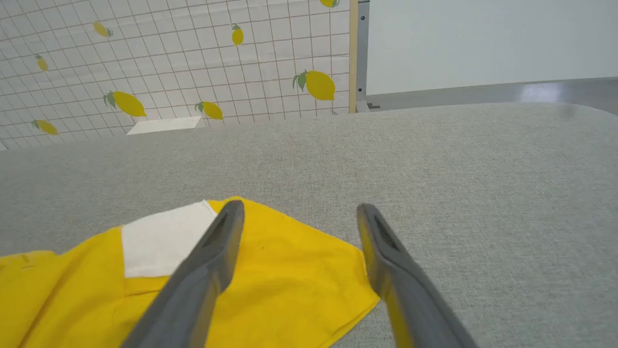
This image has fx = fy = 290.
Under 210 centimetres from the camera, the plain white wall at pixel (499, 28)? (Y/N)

Y

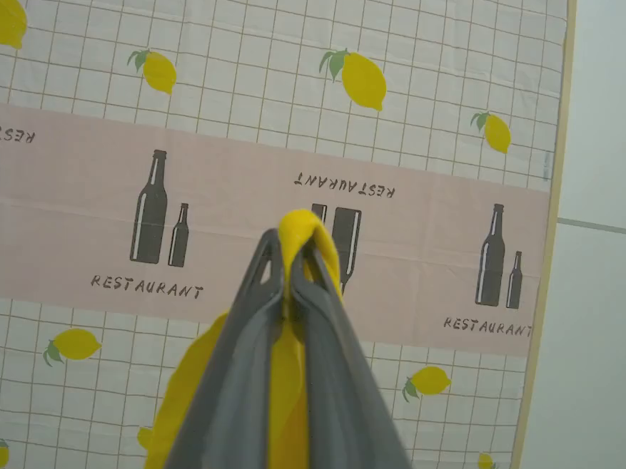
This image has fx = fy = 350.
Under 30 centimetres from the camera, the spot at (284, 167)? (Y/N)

N

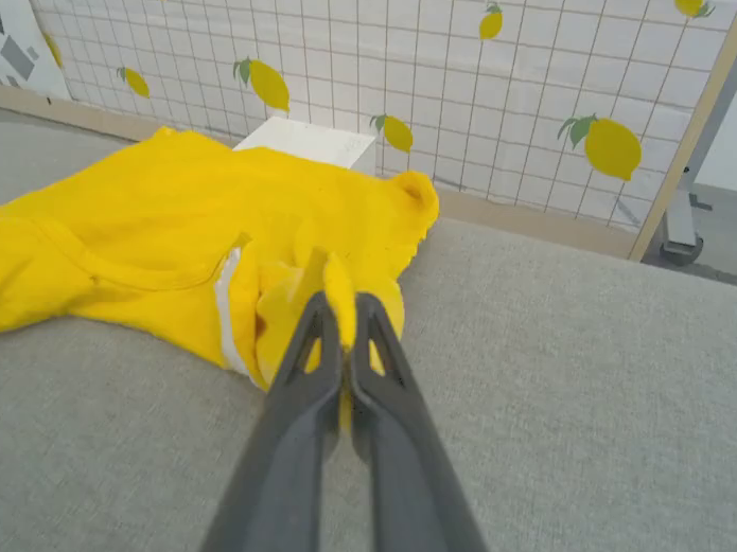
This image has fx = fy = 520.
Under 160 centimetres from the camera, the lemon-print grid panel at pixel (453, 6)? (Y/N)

Y

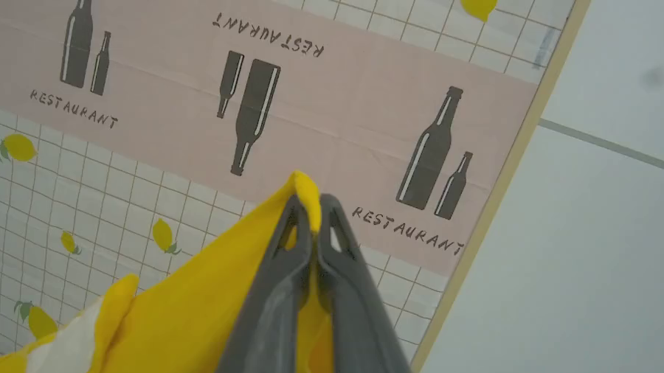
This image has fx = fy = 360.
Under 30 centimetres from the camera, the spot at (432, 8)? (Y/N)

N

